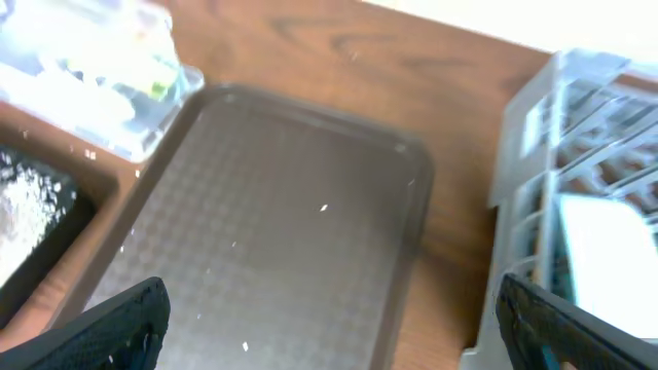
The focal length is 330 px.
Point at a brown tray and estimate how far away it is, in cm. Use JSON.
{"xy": [266, 206], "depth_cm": 36.0}
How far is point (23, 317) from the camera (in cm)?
30.9
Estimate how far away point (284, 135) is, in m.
0.397
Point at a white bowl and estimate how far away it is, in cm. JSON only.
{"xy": [607, 242], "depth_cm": 23.4}
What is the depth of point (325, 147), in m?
0.391
